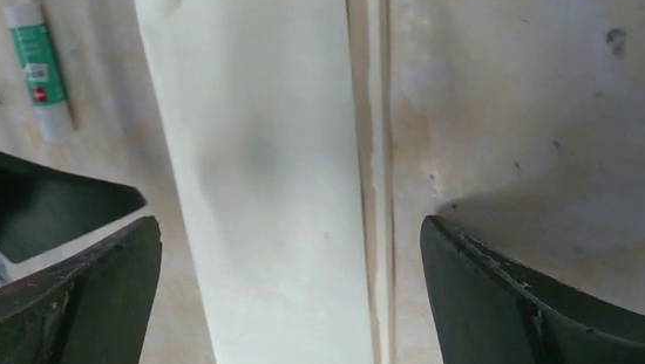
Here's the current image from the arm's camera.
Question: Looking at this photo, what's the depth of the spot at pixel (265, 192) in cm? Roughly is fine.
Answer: Measured from the camera, the spot at pixel (265, 192) is 18 cm away.

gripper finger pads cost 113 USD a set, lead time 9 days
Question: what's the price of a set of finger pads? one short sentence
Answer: A set of finger pads costs 113 USD.

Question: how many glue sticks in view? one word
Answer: One

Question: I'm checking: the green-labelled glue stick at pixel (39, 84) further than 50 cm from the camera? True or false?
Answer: false

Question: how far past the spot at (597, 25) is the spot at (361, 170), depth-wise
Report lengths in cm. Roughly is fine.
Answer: The depth offset of the spot at (361, 170) relative to the spot at (597, 25) is 6 cm.

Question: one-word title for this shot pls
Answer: Workspace

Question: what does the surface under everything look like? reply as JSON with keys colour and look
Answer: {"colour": "beige", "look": "mottled with dark specks"}

